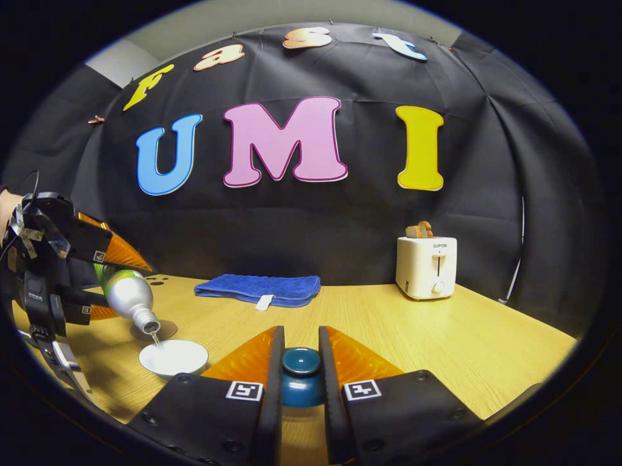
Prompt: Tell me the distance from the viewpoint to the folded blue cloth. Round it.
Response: around 59 centimetres

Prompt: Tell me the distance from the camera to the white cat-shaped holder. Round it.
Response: no white cat-shaped holder in view

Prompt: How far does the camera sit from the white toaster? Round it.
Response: around 45 centimetres

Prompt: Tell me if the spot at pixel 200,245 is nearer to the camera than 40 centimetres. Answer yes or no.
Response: no

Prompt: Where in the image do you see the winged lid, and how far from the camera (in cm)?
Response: not in the image

